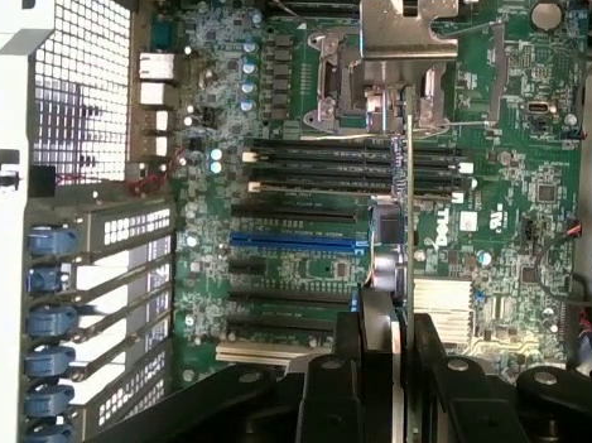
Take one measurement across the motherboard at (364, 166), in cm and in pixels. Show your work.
Real span ≈ 28.9 cm
Edges: (170, 170), (579, 162)
Apparent span = sqrt((579 - 170)^2 + (170 - 162)^2) = 409 px
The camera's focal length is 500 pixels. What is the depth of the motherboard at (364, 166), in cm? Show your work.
Depth = focal length * real span / apparent span = 500 * 28.9 / 409 = 35.3 cm
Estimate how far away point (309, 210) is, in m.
0.349
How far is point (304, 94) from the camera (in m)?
0.352
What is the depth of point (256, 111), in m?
0.355
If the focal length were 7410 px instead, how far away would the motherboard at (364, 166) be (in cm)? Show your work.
Depth = focal length * real span / apparent span = 7410 * 28.9 / 409 = 523.6 cm
